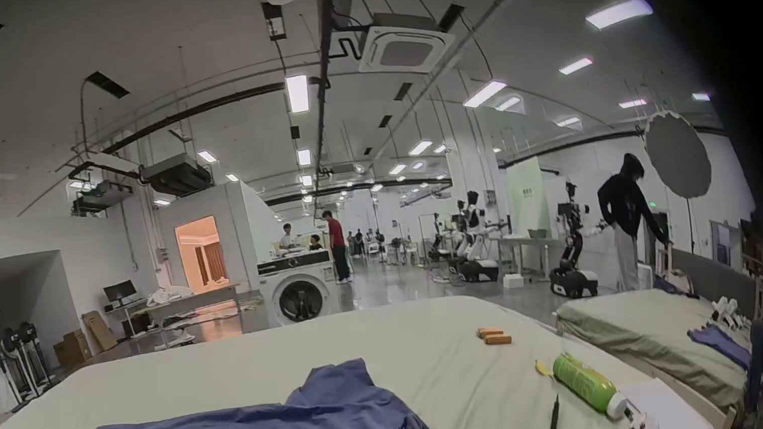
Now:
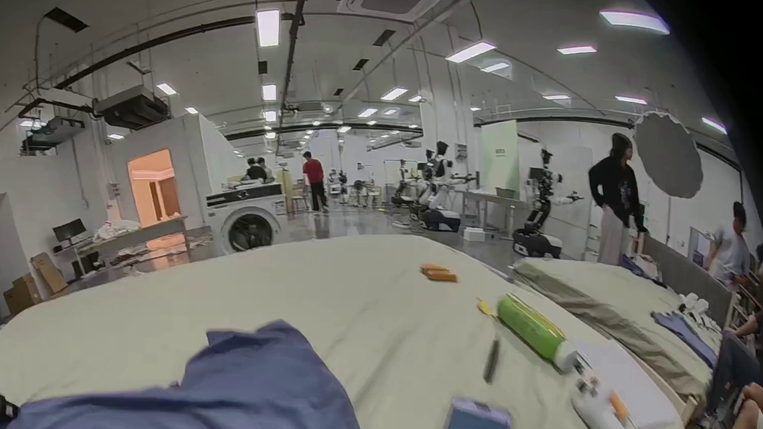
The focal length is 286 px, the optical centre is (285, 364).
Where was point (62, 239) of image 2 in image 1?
[113, 299]
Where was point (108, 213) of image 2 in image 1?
[157, 277]
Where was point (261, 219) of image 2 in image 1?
[310, 286]
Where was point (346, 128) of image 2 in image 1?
[379, 186]
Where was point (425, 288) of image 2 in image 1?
[485, 353]
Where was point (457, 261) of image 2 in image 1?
[509, 320]
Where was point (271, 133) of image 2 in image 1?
[308, 196]
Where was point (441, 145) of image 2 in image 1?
[472, 194]
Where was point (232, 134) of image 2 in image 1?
[271, 199]
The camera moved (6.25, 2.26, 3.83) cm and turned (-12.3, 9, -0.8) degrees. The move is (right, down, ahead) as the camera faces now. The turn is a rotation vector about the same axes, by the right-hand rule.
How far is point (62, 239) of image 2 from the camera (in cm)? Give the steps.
In image 1: (113, 299)
Lens distortion: too large to triangulate
Depth ≈ 429.5 cm
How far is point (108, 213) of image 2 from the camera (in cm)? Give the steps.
In image 1: (157, 277)
Lens distortion: too large to triangulate
Depth ≈ 521.9 cm
